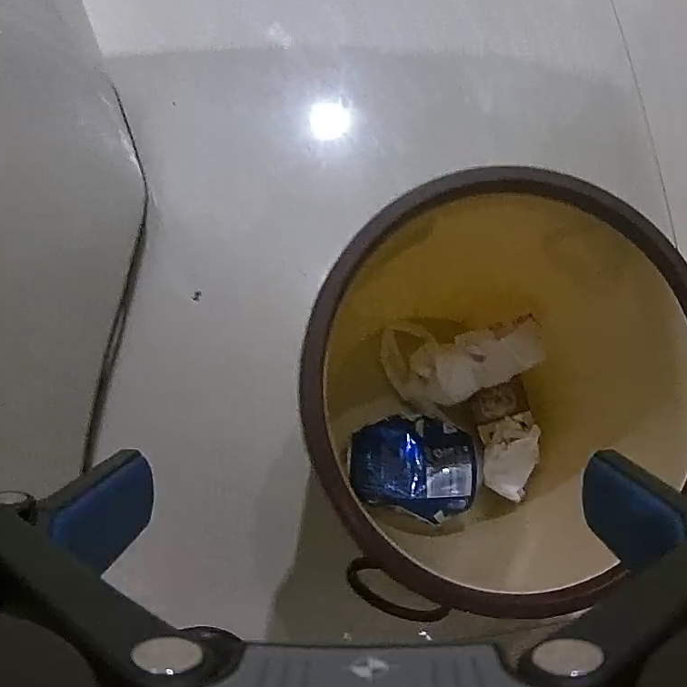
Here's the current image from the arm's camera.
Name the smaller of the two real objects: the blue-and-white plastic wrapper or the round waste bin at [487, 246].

blue-and-white plastic wrapper

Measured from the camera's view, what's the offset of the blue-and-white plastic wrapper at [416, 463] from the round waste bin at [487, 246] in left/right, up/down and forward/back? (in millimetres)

left 42, then down 170, then forward 83

